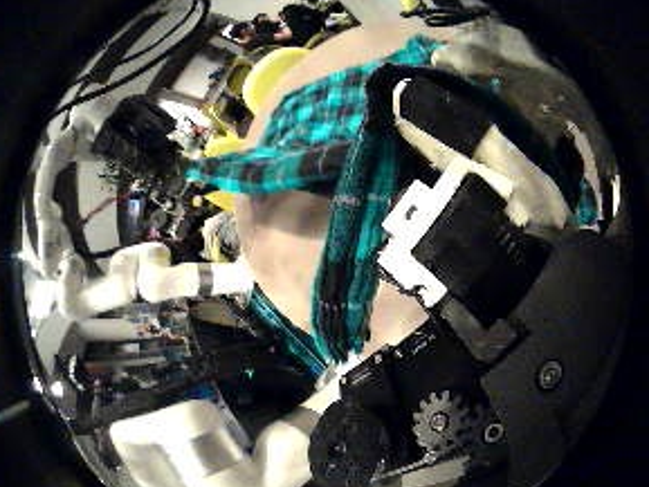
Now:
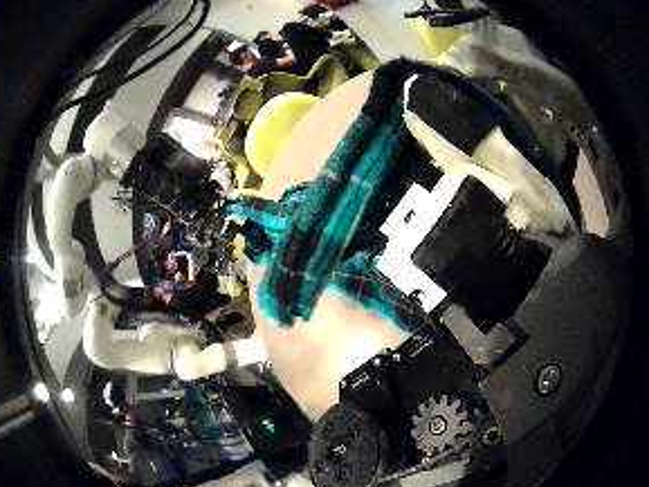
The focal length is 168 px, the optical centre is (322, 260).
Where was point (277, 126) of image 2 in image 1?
[274, 72]
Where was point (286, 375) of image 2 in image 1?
[270, 280]
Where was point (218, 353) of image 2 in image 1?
[192, 270]
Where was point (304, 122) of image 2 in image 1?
[301, 60]
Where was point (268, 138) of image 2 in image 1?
[264, 81]
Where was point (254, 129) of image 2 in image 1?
[253, 74]
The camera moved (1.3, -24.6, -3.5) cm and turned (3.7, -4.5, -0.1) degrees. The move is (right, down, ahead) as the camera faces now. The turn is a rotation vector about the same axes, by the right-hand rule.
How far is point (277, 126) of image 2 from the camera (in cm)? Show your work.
Match in image 1: (274, 72)
Lens distortion: too large to triangulate
Estimated depth ≈ 56.2 cm
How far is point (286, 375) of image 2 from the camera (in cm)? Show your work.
Match in image 1: (270, 280)
Lens distortion: too large to triangulate
Estimated depth ≈ 39.5 cm
